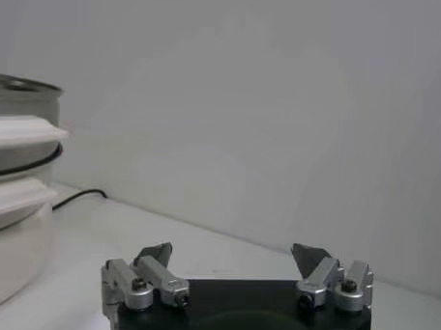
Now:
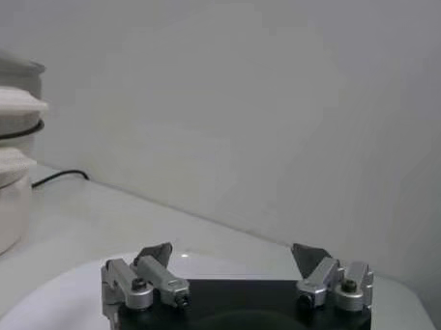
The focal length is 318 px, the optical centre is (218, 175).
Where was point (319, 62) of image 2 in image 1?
[345, 69]
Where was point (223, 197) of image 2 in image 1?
[247, 213]
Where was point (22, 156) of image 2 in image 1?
[42, 187]
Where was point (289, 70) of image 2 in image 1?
[313, 79]
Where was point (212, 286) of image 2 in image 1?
on the gripper
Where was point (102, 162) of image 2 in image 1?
[121, 180]
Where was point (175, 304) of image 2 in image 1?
on the gripper
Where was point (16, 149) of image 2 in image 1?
[36, 179]
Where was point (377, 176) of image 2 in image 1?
[413, 186]
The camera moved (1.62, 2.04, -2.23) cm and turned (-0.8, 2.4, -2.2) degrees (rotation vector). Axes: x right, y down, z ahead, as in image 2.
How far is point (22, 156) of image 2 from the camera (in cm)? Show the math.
Same point in image 1: (42, 187)
Lens distortion: small
Corrected for the turn = (42, 187) rotated by (0.8, -2.4, 2.2) degrees = (24, 176)
Shift in y = 176 - 156 = 20 px
Pixels from centre = 176 - 175 = 1 px
Depth = (focal length · move down - pixels from centre · move ahead) / shift = (318 · 2.04 - 1 · (-2.23)) / 20 = (648.72 - (-2.23)) / 20 = 650.95 / 20 = 32.5 cm
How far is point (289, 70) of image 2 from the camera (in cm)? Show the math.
Same point in image 1: (313, 79)
Lens distortion: small
Corrected for the turn = (313, 79) rotated by (0.8, -2.4, 2.2) degrees = (303, 79)
Shift in x = 303 - 289 = 14 px
Pixels from centre = 303 - 218 = 85 px
Depth = (focal length · move right - pixels from centre · move ahead) / shift = (318 · 1.62 - 85 · (-2.23)) / 14 = (515.16 - (-189.55)) / 14 = 704.71 / 14 = 50.3 cm
